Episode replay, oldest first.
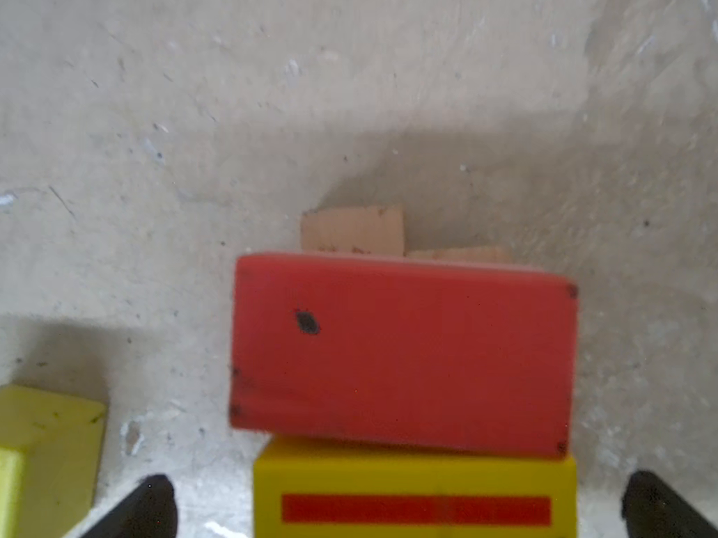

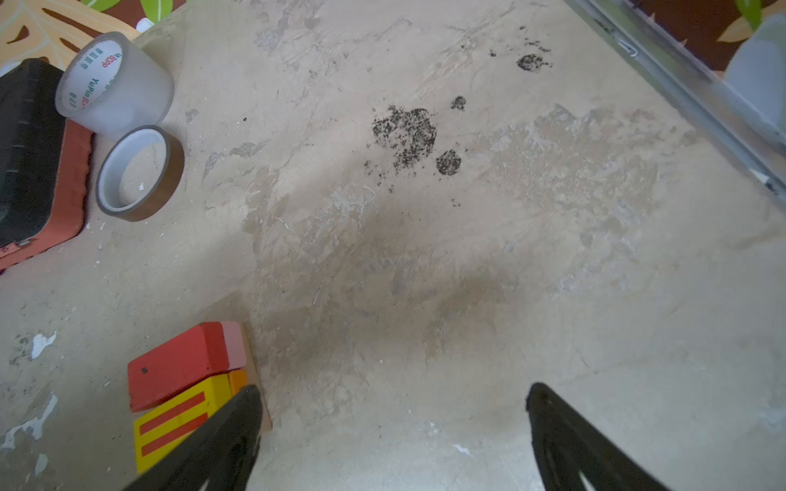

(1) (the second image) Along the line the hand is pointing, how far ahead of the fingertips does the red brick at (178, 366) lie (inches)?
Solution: 2.2 inches
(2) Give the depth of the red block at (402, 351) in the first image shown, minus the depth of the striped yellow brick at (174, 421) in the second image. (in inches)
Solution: -3.0 inches
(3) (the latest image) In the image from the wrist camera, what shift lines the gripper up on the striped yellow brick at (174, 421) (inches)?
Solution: left: 4.8 inches; down: 2.7 inches
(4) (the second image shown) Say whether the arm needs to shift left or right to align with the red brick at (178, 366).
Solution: left
